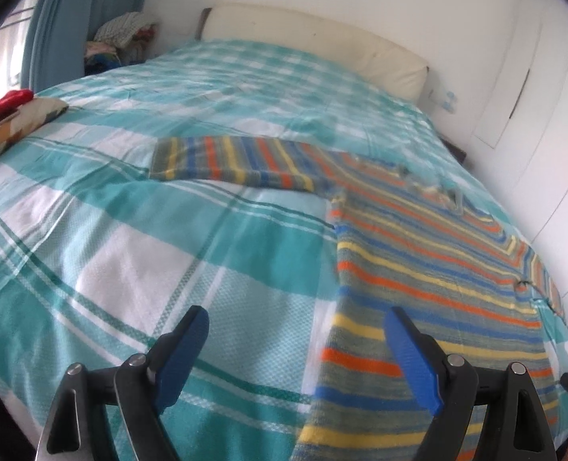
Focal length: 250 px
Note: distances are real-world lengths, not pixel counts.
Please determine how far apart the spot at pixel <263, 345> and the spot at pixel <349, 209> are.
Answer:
191 millimetres.
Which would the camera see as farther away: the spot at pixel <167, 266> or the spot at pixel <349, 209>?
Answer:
The spot at pixel <349, 209>.
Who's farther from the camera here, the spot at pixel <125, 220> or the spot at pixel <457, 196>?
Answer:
The spot at pixel <457, 196>.
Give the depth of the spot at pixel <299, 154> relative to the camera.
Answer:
365 millimetres.
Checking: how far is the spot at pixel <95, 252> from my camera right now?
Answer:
156 millimetres.
